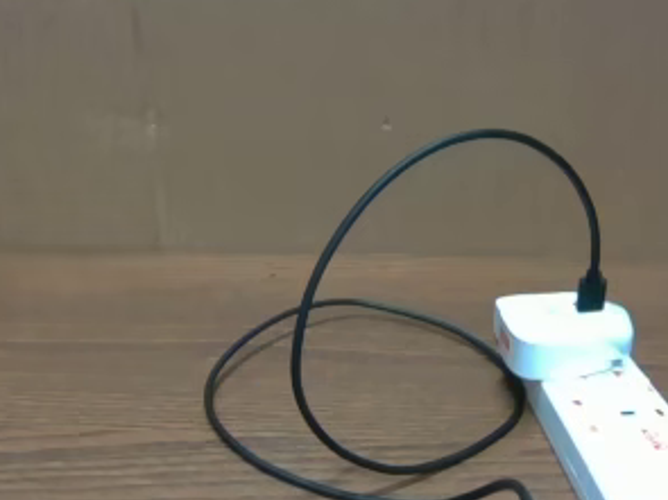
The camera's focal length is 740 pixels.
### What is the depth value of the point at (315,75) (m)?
0.571 metres

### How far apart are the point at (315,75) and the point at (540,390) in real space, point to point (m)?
0.295 metres

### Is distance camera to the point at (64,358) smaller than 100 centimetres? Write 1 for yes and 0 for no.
1

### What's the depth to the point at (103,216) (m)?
0.627 metres

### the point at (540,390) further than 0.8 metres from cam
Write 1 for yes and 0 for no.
0

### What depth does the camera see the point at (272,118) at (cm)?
58.6 centimetres

